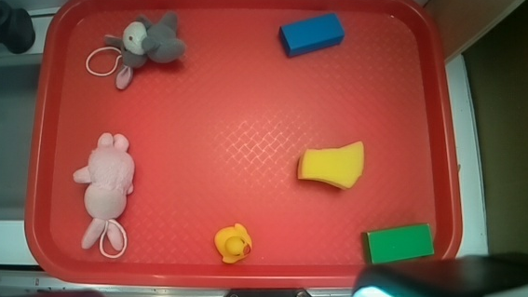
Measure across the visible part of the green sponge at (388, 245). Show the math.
True span: about 6.7 cm
Edge pixels: (363, 249), (432, 239)
Span in the image = sqrt((432 - 363)^2 + (249 - 239)^2) = 70 px
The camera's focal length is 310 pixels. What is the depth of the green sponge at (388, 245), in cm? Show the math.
Depth = focal length * true span / span in the image = 310 * 6.7 / 70 = 29.7 cm
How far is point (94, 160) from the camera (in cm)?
26.8
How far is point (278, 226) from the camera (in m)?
0.290
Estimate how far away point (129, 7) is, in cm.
30.2
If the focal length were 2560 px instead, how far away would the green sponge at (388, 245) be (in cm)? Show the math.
Depth = focal length * true span / span in the image = 2560 * 6.7 / 70 = 245.0 cm
